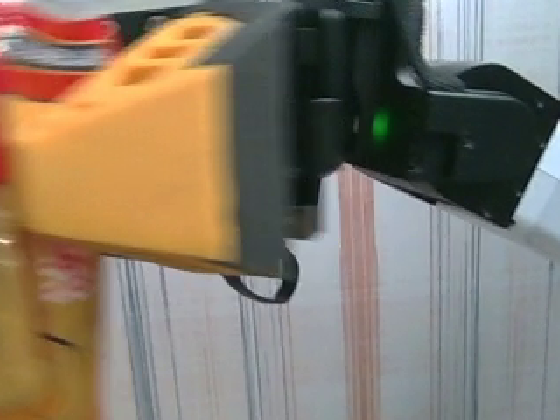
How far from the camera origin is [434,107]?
0.846 ft

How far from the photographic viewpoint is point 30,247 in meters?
0.110

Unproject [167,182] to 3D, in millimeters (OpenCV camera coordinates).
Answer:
(-19, -5, 115)

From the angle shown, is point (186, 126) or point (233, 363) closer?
point (186, 126)

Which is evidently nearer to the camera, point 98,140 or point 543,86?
point 98,140

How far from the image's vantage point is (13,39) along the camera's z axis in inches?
4.22

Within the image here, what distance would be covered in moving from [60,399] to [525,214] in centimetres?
22.8

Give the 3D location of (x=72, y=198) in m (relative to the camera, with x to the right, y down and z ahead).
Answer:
(-0.034, -0.002, 0.109)

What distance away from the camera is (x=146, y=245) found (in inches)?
4.54

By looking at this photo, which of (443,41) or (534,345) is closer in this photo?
(443,41)

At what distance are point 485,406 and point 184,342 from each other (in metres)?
0.329

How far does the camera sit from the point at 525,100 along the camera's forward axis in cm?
28.0

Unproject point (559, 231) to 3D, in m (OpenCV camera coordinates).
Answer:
(0.117, 0.010, 0.301)

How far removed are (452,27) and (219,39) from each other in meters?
0.554

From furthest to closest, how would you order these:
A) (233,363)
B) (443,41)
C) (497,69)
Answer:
(233,363), (443,41), (497,69)

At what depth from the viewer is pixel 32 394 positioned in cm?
11.3

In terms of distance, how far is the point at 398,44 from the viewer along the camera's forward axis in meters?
0.263

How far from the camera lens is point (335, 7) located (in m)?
0.250

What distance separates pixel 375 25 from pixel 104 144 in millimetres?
175

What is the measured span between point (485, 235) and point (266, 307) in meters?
0.226

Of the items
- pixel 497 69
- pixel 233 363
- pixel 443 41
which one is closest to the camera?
pixel 497 69

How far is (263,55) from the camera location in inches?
5.19

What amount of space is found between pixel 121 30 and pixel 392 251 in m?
0.539
